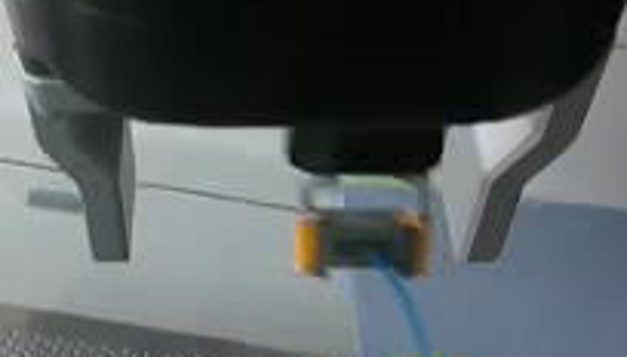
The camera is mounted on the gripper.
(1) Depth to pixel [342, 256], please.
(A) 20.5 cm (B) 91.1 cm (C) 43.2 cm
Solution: (C)
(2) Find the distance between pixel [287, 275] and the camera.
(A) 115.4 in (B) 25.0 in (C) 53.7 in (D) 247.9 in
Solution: (C)
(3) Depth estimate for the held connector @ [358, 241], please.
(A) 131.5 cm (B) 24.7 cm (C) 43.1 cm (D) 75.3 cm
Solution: (C)
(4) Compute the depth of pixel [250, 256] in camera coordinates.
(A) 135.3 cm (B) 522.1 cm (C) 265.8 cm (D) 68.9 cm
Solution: (A)
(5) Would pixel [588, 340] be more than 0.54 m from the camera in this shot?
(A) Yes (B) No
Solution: (A)
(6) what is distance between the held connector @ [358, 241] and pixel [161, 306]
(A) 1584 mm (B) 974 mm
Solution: (B)
